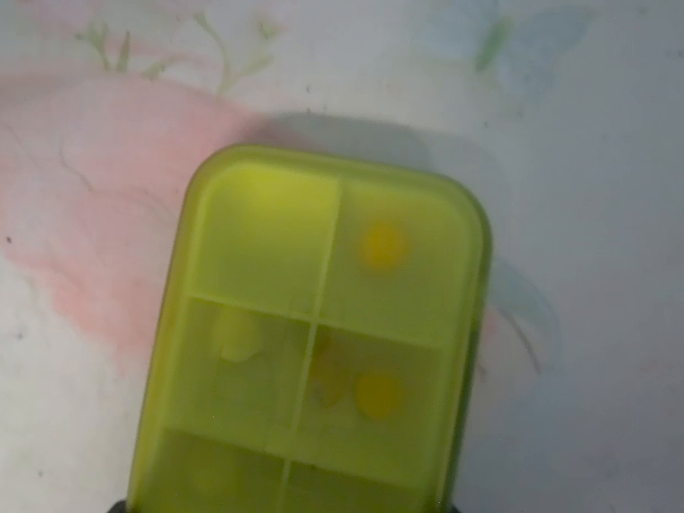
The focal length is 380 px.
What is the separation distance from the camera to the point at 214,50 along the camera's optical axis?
11.2cm

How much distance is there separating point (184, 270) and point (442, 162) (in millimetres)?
77

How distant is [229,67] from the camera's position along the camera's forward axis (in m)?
0.11

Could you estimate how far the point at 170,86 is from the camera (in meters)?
0.11

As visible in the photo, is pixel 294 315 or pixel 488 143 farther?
pixel 488 143

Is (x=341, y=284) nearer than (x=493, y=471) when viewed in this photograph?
Yes

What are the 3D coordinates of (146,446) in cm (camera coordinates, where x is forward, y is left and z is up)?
(7.3, 4.3, -3.9)

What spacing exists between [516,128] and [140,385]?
126 millimetres

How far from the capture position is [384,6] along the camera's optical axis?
0.12m

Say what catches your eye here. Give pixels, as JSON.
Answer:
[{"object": "yellow-green pillbox", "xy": [314, 369]}]

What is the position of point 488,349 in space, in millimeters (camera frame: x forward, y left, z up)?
(111, -39, -24)

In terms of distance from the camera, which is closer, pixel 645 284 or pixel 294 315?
pixel 294 315

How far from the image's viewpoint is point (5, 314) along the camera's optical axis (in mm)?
92

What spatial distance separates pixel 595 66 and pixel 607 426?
9.3cm

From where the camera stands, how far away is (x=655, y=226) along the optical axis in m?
0.12

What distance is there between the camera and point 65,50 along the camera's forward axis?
10.6 cm

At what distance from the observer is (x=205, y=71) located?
11.1 cm

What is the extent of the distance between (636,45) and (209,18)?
121mm
